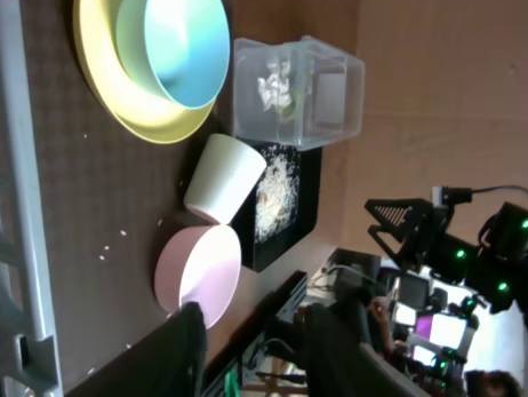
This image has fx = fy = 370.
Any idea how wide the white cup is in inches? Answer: about 2.5 inches
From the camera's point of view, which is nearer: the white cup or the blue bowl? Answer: the blue bowl
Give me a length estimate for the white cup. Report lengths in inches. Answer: about 3.7 inches
